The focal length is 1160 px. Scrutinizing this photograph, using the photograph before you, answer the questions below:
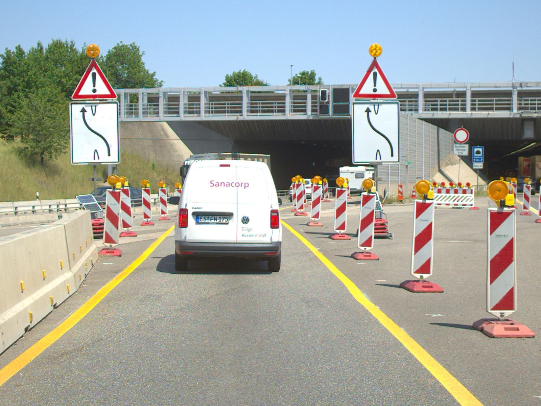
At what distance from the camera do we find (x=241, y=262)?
18843 millimetres

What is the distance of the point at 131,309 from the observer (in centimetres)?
1372

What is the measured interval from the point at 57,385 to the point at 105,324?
3479 mm

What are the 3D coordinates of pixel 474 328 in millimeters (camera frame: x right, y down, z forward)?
(2168, 1320, 12299)

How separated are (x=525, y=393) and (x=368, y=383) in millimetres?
1181

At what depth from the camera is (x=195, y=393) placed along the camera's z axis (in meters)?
8.45

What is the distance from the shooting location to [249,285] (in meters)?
16.8

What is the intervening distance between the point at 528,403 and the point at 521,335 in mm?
3348

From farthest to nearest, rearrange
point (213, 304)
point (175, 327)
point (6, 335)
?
point (213, 304) > point (175, 327) > point (6, 335)

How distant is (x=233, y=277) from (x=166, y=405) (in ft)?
32.9

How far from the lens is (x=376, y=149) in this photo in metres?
30.0

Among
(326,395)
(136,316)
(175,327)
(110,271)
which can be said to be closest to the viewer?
(326,395)

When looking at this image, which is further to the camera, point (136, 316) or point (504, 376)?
point (136, 316)

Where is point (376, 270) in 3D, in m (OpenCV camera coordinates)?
(1.81, 1.14, 19.81)

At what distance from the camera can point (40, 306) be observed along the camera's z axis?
1180 cm

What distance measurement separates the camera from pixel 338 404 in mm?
8018

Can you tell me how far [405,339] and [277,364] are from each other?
6.81ft

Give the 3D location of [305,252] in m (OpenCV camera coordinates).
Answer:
(0.71, 1.02, 23.90)

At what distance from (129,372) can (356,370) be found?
1854 mm

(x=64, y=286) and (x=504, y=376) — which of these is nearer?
(x=504, y=376)

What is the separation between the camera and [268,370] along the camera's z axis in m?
9.52

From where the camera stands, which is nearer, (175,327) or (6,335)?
(6,335)

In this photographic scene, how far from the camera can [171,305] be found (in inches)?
562
